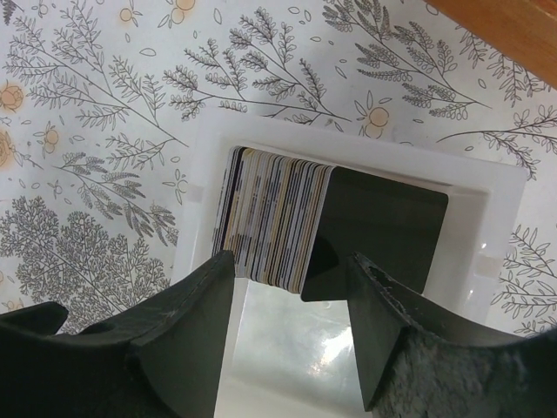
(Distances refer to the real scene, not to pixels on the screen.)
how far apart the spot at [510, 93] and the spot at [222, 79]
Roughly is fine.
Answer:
16 centimetres.
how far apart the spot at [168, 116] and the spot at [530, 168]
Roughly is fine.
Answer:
21 centimetres.
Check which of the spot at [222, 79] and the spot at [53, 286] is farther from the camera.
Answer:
The spot at [53, 286].
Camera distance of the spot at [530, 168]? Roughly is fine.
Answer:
19 centimetres.
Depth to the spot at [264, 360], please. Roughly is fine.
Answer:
23 centimetres.
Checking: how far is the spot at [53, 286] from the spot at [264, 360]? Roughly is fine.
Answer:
16 centimetres.
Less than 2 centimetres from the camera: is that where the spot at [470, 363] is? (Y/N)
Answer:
N.
